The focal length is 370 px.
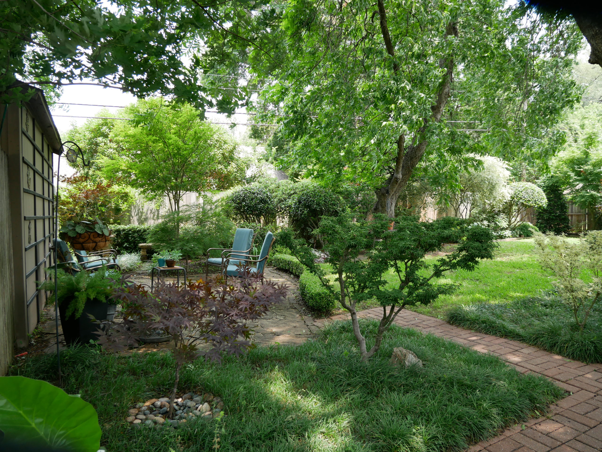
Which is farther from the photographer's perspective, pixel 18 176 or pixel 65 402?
pixel 18 176

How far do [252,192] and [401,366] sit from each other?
27.6 feet

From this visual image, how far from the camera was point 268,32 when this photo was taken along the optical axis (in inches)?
123

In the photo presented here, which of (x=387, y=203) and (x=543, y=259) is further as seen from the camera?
(x=387, y=203)

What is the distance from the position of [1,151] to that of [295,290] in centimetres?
452

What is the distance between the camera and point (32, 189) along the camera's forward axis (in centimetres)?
431

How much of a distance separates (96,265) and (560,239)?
6.67 meters

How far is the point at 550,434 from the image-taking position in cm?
254

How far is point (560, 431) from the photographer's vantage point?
2.58 meters

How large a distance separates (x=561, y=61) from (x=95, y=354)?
295 inches

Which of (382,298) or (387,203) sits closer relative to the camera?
(382,298)

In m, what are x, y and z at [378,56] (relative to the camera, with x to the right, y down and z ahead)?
(1.03, -2.25, 4.87)

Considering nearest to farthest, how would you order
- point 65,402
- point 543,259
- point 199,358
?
point 65,402
point 199,358
point 543,259

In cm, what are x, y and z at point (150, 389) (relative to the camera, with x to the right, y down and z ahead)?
(-114, 124, 279)

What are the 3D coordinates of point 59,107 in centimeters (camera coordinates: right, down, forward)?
(-800, -392, 1222)

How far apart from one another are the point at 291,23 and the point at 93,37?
160 inches

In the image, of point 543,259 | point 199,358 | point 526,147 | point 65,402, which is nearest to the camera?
point 65,402

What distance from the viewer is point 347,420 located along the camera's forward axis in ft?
8.23

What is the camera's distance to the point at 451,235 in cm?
307

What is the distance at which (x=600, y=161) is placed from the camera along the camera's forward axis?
1352 centimetres

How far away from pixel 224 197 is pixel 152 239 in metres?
2.21

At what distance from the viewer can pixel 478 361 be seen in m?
3.53

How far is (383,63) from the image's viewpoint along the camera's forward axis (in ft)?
16.4
